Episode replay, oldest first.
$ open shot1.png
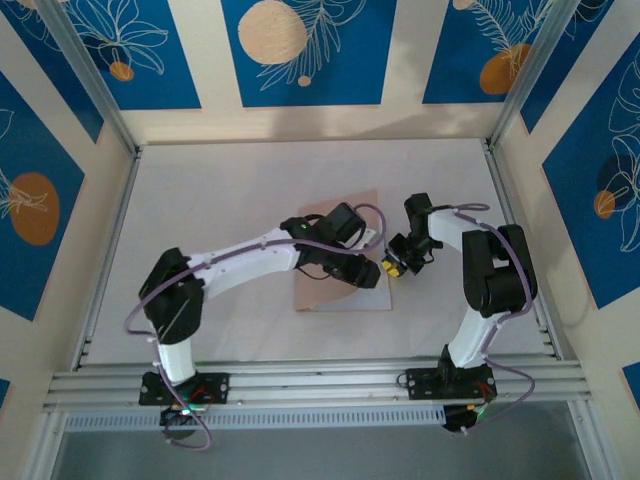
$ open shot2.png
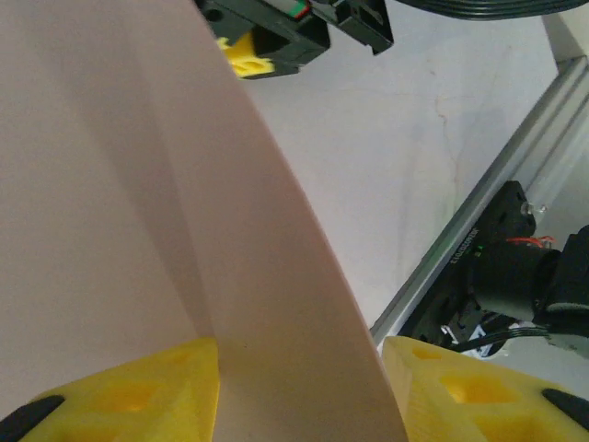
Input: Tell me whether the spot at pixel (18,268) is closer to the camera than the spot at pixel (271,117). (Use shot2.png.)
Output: Yes
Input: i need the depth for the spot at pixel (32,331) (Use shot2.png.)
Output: 10.1 centimetres
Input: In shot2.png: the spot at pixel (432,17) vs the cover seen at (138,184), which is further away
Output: The spot at pixel (432,17)
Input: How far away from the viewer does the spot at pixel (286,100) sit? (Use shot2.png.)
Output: 22.7 centimetres
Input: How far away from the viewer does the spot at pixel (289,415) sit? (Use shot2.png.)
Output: 9.2 centimetres
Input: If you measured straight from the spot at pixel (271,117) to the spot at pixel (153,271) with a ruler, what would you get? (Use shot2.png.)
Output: 14.4 centimetres
